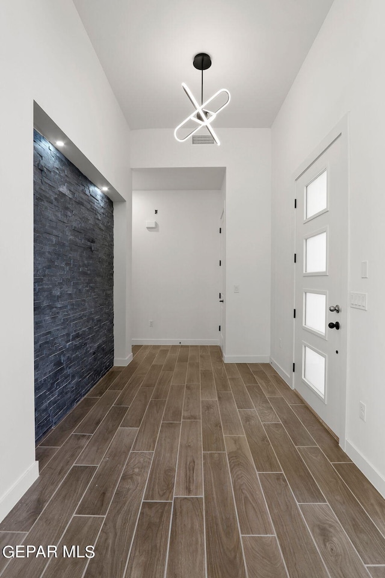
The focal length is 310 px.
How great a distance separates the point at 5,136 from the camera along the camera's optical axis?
1.50m

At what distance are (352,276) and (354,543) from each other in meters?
1.39

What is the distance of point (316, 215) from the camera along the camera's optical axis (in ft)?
8.80

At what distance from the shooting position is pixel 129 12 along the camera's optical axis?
2.45 meters

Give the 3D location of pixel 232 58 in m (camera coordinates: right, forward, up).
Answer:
(0.38, 2.95, 2.17)

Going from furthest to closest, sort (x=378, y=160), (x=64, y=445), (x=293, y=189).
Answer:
(x=293, y=189) > (x=64, y=445) > (x=378, y=160)

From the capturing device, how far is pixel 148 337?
5.64 meters

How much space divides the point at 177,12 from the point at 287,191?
6.33 feet

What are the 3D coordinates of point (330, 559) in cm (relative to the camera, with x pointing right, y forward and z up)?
(55, 125, -108)

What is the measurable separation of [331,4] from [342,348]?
8.37 feet

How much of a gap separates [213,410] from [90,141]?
102 inches

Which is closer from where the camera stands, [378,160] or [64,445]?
[378,160]

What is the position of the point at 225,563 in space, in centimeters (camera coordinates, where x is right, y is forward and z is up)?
(13, 123, -108)

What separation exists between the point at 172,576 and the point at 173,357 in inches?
140

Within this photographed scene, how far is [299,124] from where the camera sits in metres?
3.10

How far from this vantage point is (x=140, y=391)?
324 cm

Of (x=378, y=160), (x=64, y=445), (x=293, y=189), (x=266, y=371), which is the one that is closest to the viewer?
(x=378, y=160)

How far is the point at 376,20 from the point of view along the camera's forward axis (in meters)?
1.74

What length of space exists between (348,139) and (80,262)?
240 cm

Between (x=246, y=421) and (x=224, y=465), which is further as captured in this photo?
(x=246, y=421)

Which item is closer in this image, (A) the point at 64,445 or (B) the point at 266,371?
(A) the point at 64,445

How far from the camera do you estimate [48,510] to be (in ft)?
4.98

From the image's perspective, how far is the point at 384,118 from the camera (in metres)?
1.66
